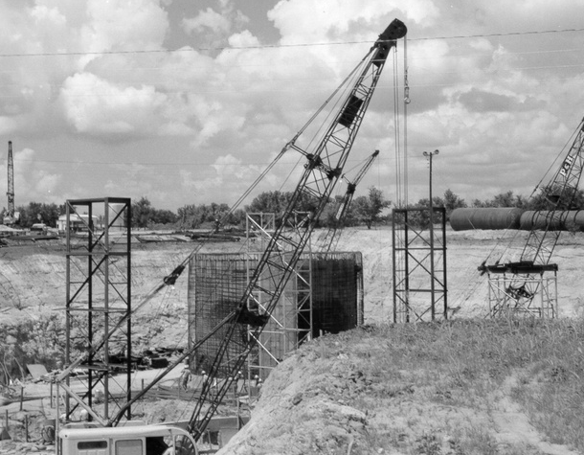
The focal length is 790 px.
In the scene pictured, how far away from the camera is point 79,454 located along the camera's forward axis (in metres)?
20.8

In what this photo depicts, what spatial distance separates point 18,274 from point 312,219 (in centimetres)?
2957

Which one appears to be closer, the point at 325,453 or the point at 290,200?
the point at 325,453

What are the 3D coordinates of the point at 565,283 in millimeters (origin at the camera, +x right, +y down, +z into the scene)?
(17693, 3584, 51225)

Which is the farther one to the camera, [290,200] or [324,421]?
[290,200]

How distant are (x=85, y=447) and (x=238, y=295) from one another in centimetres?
2124

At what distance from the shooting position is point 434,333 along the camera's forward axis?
66.6ft

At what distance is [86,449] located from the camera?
2085 centimetres

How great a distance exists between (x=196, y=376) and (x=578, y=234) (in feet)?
109

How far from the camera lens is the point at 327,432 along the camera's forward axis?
1296cm

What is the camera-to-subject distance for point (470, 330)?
20337 mm

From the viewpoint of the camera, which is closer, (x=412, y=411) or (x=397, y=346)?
(x=412, y=411)

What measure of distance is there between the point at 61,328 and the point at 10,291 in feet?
19.4

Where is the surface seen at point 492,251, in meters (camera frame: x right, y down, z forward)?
(14.55, 1.73, 57.34)

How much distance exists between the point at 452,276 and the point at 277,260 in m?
23.5

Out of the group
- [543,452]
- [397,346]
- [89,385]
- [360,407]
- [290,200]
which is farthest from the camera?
[290,200]

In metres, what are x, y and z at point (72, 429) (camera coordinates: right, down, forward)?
(-5.77, 5.29, 21.19)

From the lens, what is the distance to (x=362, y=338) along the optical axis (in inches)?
811

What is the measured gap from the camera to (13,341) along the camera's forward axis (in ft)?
149

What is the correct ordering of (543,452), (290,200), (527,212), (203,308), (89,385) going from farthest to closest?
(527,212) > (203,308) > (290,200) > (89,385) > (543,452)

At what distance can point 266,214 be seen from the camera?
36445 mm

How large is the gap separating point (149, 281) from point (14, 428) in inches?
1239

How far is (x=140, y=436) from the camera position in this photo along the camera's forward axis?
68.7ft
